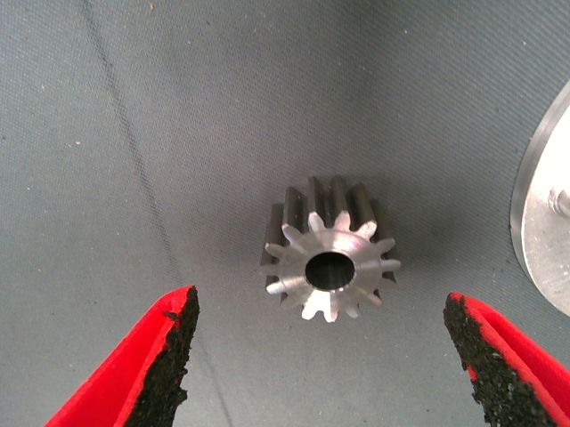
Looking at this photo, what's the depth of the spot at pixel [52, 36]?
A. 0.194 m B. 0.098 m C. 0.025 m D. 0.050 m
B. 0.098 m
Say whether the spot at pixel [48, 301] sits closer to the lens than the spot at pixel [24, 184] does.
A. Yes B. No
B. No
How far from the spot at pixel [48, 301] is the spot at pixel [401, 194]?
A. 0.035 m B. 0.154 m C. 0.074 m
B. 0.154 m
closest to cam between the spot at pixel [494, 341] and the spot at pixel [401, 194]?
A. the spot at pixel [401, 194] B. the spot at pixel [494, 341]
B. the spot at pixel [494, 341]
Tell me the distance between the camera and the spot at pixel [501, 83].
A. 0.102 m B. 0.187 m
A. 0.102 m
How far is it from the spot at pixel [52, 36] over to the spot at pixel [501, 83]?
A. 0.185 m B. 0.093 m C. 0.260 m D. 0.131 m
D. 0.131 m
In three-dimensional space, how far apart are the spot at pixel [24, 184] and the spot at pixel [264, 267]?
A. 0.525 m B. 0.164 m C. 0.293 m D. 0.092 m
D. 0.092 m
